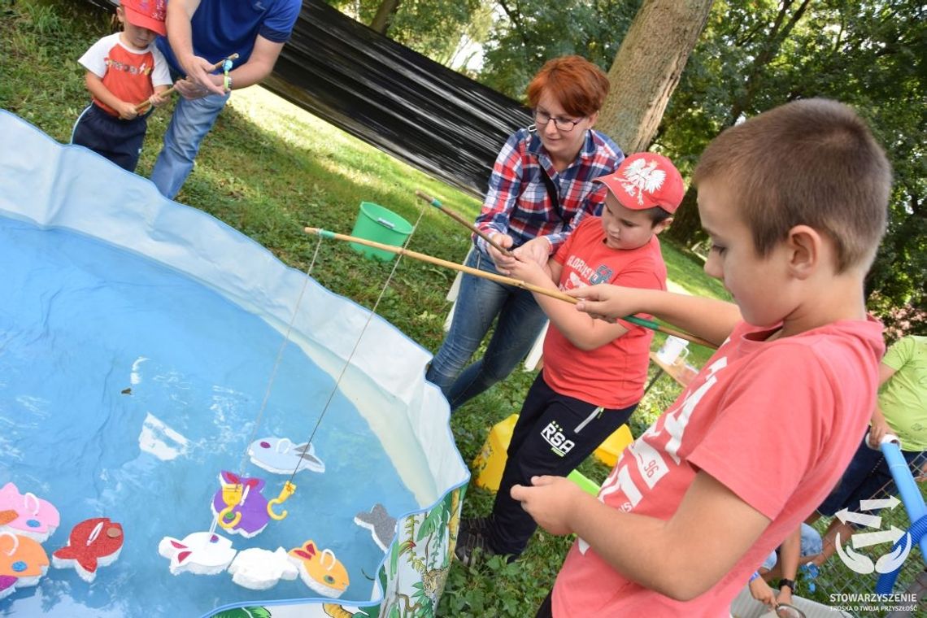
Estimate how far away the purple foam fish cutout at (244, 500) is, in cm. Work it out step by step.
Opposite edges: (233, 472), (233, 534)
Actual span: about 17.4 cm
Span in pixels = 534 - 472 = 62 px
Focal length: about 670 px
Distance = focal length * actual span / span in pixels = 670 * 17.4 / 62 = 188.0 cm
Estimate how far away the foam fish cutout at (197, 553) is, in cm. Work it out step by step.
Opposite edges: (158, 551), (236, 551)
Actual span: about 19.8 cm
Span in pixels = 236 - 158 = 78 px
Distance = focal length * actual span / span in pixels = 670 * 19.8 / 78 = 170.1 cm
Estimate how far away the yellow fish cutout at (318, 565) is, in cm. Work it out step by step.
Opposite edges: (295, 547), (338, 598)
Actual span: about 18.0 cm
Span in pixels = sqrt((338 - 295)^2 + (598 - 547)^2) = 67 px
Distance = focal length * actual span / span in pixels = 670 * 18.0 / 67 = 180.0 cm
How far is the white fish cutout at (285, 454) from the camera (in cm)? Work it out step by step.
Opposite edges: (247, 455), (320, 459)
Actual span: about 23.7 cm
Span in pixels = sqrt((320 - 247)^2 + (459 - 455)^2) = 73 px
Distance = focal length * actual span / span in pixels = 670 * 23.7 / 73 = 217.5 cm
